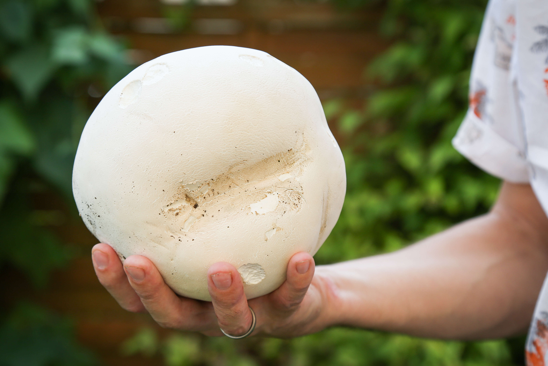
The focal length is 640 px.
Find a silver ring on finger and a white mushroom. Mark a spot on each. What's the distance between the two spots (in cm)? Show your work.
Silver ring on finger: at (248, 331), depth ≈ 47.5 cm
White mushroom: at (210, 167), depth ≈ 44.6 cm
Difference in the image plane ≈ 12.3 cm
Depth difference = 47.5 − 44.6 = 2.9 cm
Total distance = √(difference in the image plane² + depth difference²) = √(12.3² + 2.9²) = 12.6 cm
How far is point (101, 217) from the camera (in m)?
0.459
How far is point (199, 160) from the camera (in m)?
0.441
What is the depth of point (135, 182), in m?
0.441
